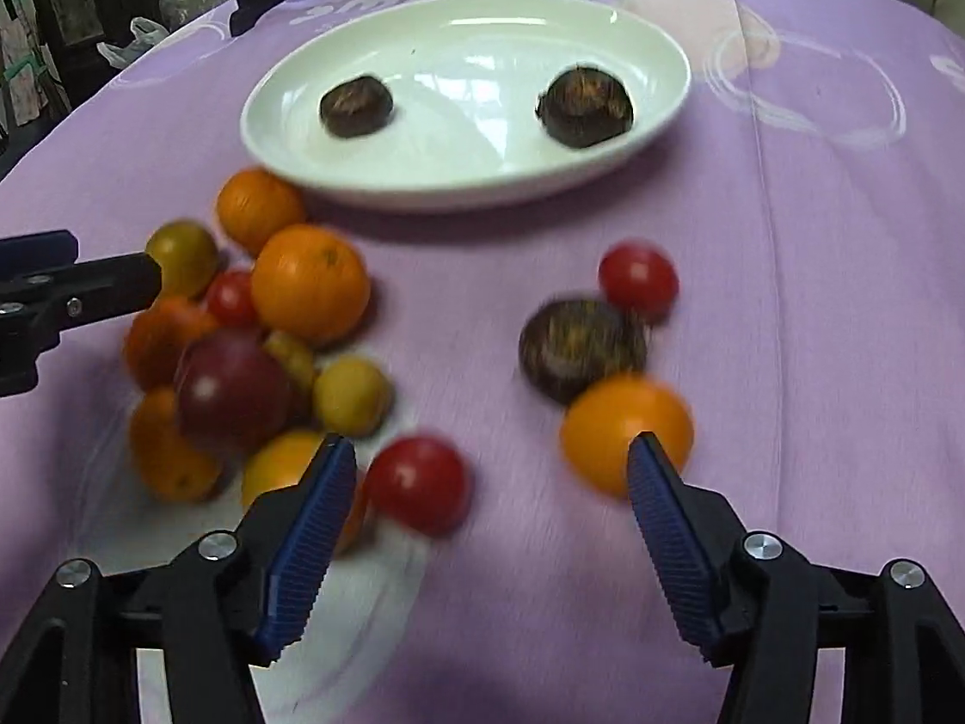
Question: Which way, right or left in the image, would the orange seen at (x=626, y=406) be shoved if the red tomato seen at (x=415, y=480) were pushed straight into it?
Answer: Right.

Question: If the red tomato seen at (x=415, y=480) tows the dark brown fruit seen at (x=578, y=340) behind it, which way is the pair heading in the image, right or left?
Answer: Left.

